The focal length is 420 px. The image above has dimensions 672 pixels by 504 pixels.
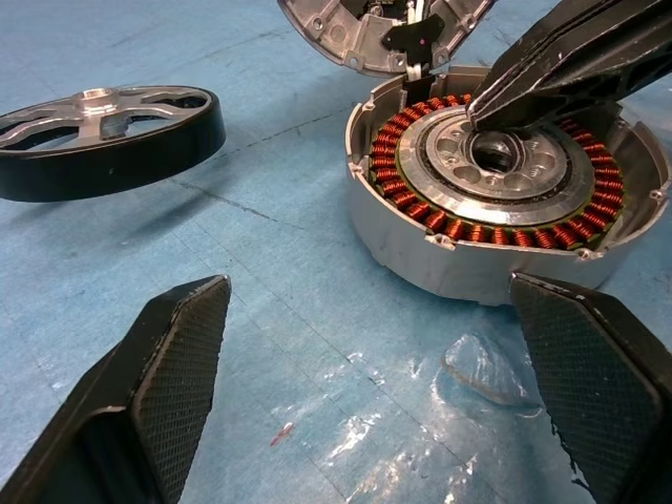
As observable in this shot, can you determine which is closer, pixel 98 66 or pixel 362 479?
pixel 362 479

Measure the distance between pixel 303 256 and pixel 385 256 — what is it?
0.033 metres

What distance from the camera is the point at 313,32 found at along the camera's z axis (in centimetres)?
14.4

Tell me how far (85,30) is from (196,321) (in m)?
0.282

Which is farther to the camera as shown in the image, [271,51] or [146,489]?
[271,51]

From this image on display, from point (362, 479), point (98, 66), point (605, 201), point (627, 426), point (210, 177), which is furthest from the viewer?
point (98, 66)

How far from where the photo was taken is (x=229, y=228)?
0.501 ft

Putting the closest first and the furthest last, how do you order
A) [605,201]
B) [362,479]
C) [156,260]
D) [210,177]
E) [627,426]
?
1. [627,426]
2. [362,479]
3. [605,201]
4. [156,260]
5. [210,177]

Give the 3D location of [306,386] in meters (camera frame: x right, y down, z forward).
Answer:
(-0.010, 0.036, 0.115)

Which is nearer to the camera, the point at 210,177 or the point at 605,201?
the point at 605,201

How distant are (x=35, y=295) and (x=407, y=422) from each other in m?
0.129

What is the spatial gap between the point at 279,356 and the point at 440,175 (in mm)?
72

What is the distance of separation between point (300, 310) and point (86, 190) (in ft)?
0.260

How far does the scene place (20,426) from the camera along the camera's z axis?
0.365 ft

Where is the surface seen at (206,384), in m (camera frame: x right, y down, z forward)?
(-0.028, 0.027, 0.087)

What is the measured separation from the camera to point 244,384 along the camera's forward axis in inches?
4.58

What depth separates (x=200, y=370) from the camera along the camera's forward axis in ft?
0.272

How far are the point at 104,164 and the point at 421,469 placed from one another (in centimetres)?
12.8

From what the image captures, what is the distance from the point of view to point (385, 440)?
4.17 inches

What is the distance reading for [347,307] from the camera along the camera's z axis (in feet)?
0.427

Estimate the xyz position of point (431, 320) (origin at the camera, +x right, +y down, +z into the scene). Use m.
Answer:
(0.027, 0.019, 0.126)

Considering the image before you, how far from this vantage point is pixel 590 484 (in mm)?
71

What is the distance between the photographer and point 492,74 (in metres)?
0.127
